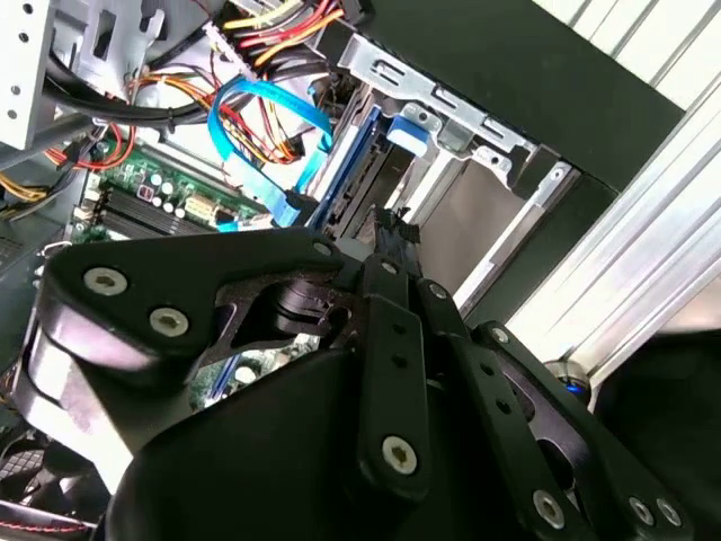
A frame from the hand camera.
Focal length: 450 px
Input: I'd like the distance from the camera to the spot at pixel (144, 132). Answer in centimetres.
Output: 32
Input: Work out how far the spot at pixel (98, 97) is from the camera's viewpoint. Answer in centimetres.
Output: 24
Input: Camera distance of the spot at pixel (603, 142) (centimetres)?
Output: 17
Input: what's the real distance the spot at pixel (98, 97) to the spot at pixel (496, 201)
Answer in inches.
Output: 9
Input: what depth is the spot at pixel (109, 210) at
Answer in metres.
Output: 0.34
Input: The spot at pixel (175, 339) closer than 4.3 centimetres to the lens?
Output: no
